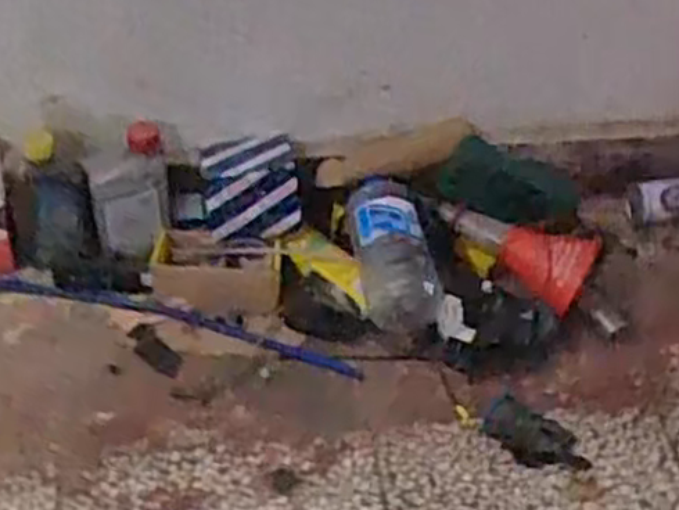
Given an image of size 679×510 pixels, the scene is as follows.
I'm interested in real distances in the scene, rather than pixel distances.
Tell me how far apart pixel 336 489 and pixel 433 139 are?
49.1cm

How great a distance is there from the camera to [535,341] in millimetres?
1324

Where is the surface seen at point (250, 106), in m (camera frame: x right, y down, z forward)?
(-0.115, -0.192, 1.336)

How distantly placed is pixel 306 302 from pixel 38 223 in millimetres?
369

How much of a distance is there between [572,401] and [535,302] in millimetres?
138

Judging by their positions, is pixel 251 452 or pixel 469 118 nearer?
pixel 251 452

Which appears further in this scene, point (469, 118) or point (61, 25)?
point (469, 118)

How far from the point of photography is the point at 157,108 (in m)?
1.338

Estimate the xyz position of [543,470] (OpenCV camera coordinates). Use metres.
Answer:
(0.248, 0.262, 1.244)

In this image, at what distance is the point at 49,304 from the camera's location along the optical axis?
1.372m

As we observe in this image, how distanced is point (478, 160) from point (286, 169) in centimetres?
28.8

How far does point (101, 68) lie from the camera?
1297 mm

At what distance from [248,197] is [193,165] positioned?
0.085 metres

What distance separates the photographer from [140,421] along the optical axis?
1.330 meters

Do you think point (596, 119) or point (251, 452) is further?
point (596, 119)

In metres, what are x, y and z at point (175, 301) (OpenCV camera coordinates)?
(-0.218, 0.062, 1.383)

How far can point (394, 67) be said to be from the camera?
1293 millimetres

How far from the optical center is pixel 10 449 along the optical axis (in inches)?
49.94

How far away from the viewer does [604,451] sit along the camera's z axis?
1.261 meters

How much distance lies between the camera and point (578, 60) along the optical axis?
4.410 feet

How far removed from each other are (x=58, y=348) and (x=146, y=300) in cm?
12.6
